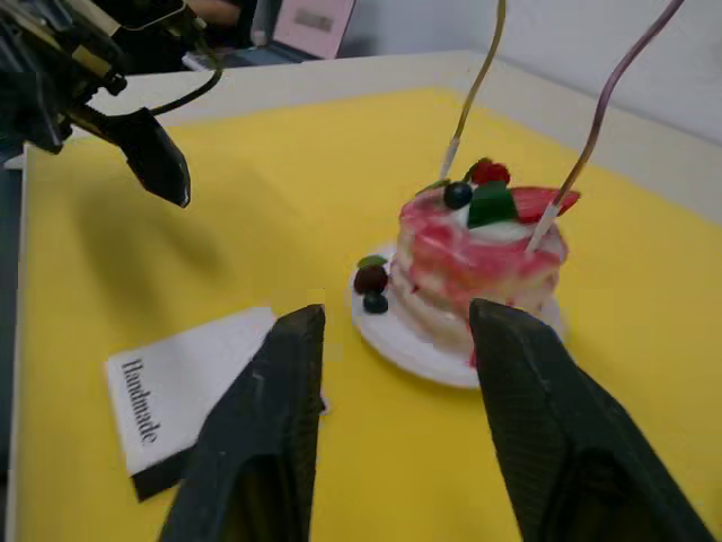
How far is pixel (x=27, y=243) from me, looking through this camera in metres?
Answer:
0.291
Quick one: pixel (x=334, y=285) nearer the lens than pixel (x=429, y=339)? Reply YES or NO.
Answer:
NO
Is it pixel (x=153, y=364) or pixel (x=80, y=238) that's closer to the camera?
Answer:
pixel (x=153, y=364)
